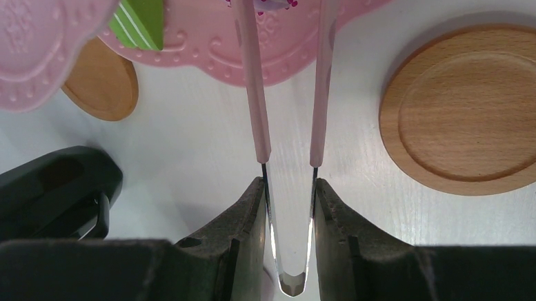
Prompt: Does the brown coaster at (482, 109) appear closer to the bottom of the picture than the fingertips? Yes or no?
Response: no

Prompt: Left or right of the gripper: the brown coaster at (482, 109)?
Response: right

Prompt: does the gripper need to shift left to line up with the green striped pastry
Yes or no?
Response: yes

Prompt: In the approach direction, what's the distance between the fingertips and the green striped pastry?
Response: 2.9 in

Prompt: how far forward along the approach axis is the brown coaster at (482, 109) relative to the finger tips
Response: 0.9 in

